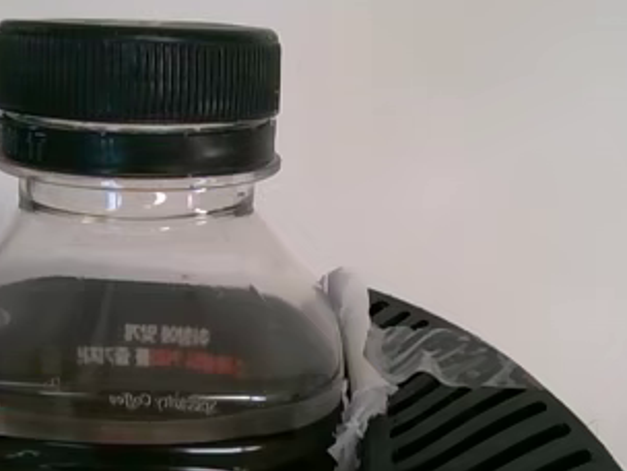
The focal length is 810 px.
which farther point column 184, row 65 vs point column 510, row 178 - point column 510, row 178
closest between point column 485, row 232 and point column 34, row 155 - point column 34, row 155
distance camera to point column 446, row 36 - 509mm
lens-to-point column 289, row 193 distance - 593mm
distance from camera to point column 116, row 236 - 96mm
